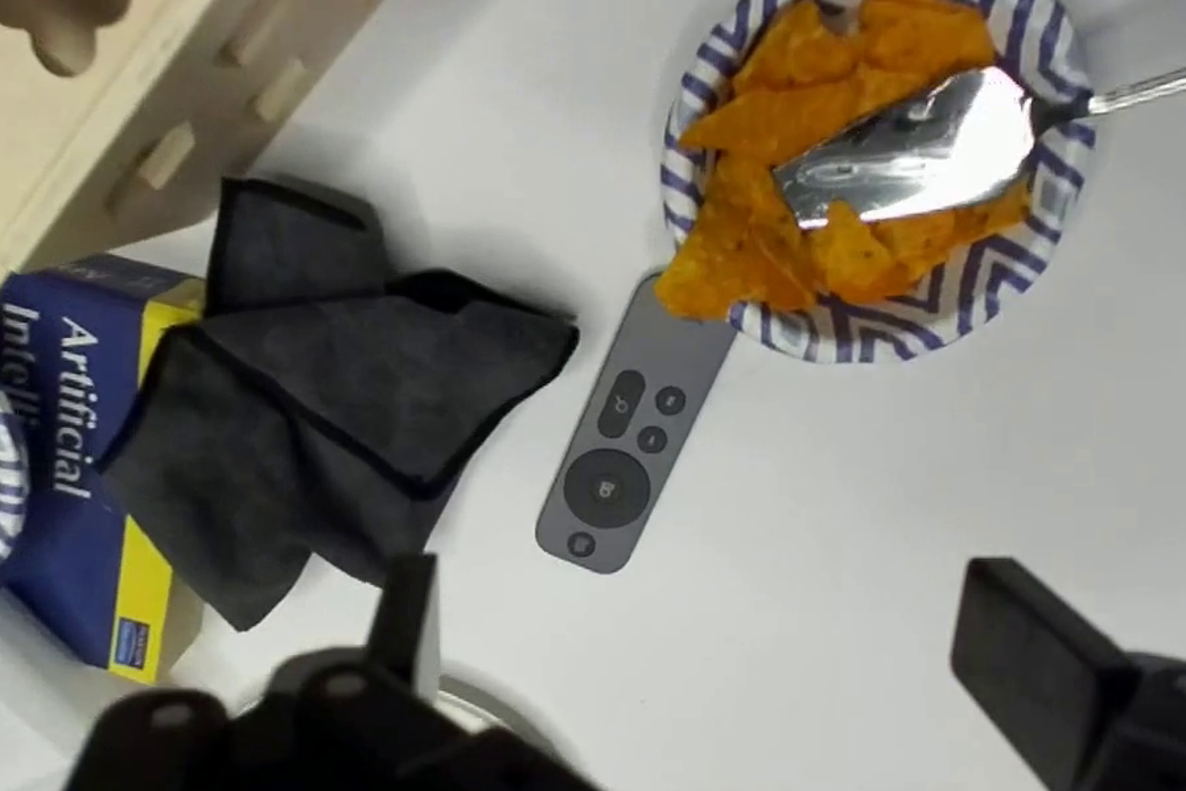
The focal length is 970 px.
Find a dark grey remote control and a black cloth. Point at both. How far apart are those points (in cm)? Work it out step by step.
Dark grey remote control: at (664, 361), depth ≈ 41.9 cm
Black cloth: at (329, 394), depth ≈ 39.0 cm
Offset across the image ≈ 14.1 cm
Depth offset = 41.9 − 39.0 = 2.9 cm
Distance = √(offset across the image² + depth offset²) = √(14.1² + 2.9²) = 14.4 cm
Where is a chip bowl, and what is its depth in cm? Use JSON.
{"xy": [893, 332], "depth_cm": 37.2}
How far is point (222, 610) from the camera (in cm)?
43.3
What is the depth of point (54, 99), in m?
0.284
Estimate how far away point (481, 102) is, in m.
0.393
